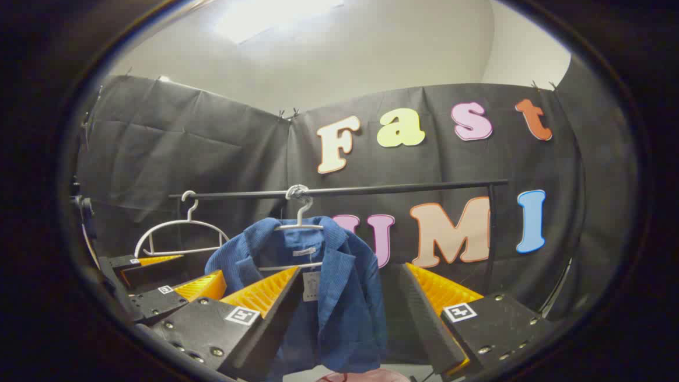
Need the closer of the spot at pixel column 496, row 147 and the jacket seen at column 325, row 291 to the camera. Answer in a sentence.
The jacket seen at column 325, row 291 is closer to the camera.
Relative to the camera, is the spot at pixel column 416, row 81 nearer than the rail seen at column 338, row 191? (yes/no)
no
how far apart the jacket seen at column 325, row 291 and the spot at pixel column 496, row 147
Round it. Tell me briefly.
Straight line: 88 cm.
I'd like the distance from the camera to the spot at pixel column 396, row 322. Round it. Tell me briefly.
Approximately 62 cm.
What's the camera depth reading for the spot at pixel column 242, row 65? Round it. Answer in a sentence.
The spot at pixel column 242, row 65 sits about 122 cm away.
